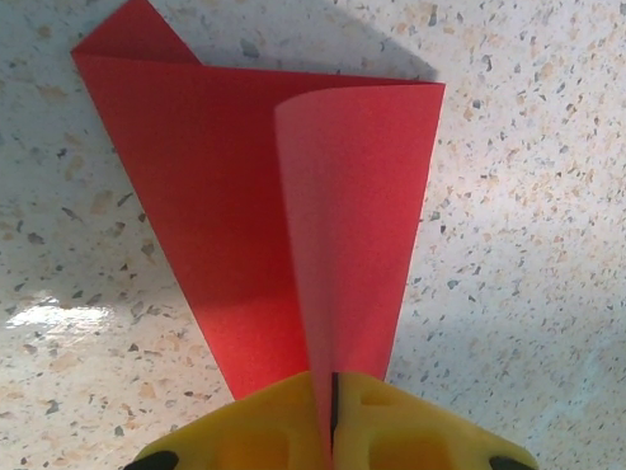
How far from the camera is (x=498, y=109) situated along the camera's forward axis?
0.433 ft

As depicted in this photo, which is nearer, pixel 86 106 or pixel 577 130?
pixel 86 106

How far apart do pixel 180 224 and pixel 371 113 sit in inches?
1.91

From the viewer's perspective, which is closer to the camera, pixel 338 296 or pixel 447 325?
pixel 338 296

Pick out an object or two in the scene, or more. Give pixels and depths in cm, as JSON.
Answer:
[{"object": "speckled counter", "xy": [580, 295], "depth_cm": 18.9}]

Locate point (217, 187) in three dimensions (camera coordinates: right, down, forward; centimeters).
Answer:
(-2.0, -1.0, 10.2)

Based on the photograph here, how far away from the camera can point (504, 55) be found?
126 mm

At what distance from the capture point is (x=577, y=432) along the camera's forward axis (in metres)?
0.236

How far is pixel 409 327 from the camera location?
0.494 ft

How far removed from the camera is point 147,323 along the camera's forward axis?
0.363 feet

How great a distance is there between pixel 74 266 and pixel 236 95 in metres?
0.046

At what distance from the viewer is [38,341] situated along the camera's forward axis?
10.1 centimetres

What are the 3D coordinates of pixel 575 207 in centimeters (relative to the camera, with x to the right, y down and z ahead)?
(9.0, -0.9, 16.5)

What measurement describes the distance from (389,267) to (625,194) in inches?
4.17

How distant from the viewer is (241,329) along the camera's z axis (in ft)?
0.390

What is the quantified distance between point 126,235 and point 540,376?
172 millimetres

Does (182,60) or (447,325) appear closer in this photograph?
(182,60)

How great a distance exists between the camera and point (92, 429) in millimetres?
115
